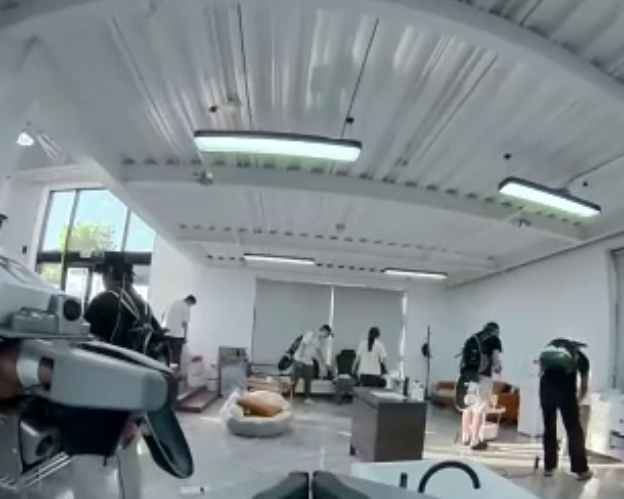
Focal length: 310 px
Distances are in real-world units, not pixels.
[request] Measure how far pixel (203, 373) and pixel (367, 246) are from each other.
[reply] 402 cm.
[request] Pixel (367, 246) and pixel (422, 342): which is further from the camera?
[reply] Pixel (422, 342).
[request] Work out whether pixel (203, 373) or pixel (436, 64) is the more distant one.
[reply] Pixel (203, 373).
[request] I'm trying to tell which is farther from the camera, pixel (299, 86) or pixel (455, 164).
[reply] Pixel (455, 164).
[request] Say the depth of pixel (154, 291).
[reply] 619 cm.
[request] What is the Euclidean distance between pixel (422, 342) and pixel (299, 86)?
[reply] 535 cm.
